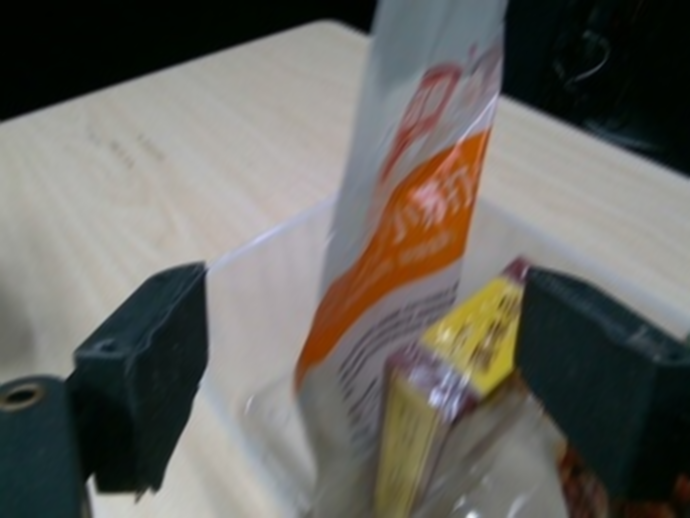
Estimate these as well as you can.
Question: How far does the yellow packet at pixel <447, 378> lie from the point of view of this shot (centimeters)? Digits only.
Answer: 11.8

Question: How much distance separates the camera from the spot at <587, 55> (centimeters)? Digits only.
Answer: 146.5

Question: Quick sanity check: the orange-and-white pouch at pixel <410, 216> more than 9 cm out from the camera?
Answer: yep

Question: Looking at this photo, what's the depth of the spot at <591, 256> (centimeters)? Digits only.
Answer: 32.6

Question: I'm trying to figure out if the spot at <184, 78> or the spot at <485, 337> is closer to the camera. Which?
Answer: spot at <485, 337>

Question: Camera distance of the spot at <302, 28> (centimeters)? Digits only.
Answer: 60.1

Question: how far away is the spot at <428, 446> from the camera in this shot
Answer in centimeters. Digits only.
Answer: 12.4

